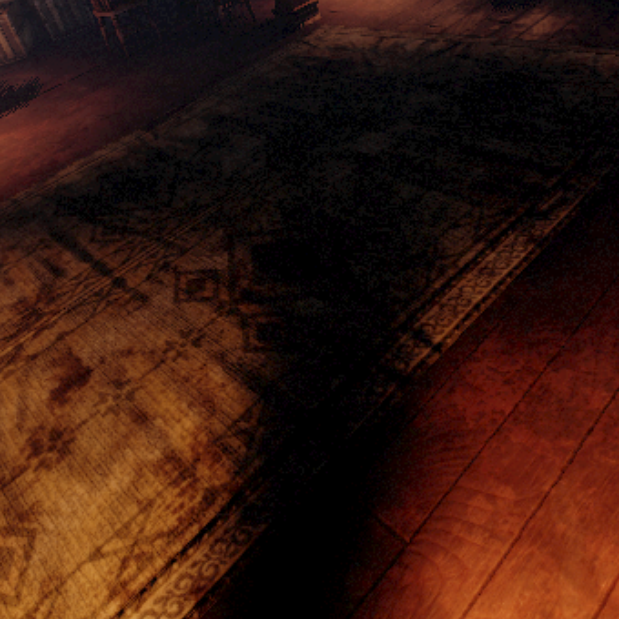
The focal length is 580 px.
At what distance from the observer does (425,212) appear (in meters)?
2.97

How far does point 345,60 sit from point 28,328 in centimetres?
330

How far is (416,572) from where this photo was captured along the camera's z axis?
1818 millimetres

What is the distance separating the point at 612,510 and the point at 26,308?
284cm

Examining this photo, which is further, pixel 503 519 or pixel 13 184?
pixel 13 184

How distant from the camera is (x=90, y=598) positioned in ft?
6.41

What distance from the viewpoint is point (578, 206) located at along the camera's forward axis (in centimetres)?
277

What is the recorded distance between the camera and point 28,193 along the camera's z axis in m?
4.24

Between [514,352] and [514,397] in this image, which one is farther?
[514,352]

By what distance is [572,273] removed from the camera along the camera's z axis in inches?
98.6

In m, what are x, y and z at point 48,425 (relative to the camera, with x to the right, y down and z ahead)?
(-1.10, 0.47, 2.52)

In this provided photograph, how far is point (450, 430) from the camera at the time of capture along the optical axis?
2.11 meters

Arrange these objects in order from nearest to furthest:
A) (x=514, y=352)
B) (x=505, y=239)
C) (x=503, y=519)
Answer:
1. (x=503, y=519)
2. (x=514, y=352)
3. (x=505, y=239)

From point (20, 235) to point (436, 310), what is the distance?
279cm

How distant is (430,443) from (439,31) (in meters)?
4.07

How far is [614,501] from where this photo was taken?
183 cm

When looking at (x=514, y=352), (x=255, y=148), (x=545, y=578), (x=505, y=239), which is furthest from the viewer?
(x=255, y=148)

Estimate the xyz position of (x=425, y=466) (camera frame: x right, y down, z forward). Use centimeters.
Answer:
(39, 51, 204)

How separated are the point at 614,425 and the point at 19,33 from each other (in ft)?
27.0

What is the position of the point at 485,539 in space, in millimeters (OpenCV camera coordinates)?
(521, 666, 1837)

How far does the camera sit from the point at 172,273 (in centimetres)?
308

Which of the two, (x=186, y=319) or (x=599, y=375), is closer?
(x=599, y=375)

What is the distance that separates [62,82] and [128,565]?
5.81m
